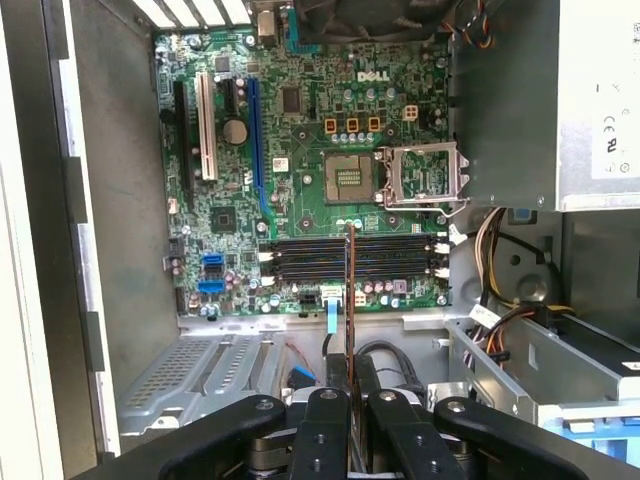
What distance separates pixel (528, 287) from the camera? I need it in inches.
=> 14.3 inches
How far apart, point to point, are pixel (528, 287) and pixel (226, 176)? I need it in inches.
=> 11.5 inches
Distance of pixel (533, 407) from the lens? I need it in inches.
=> 8.7 inches
Depth comparison between pixel (328, 417) and pixel (407, 373): which is farther?
=> pixel (407, 373)
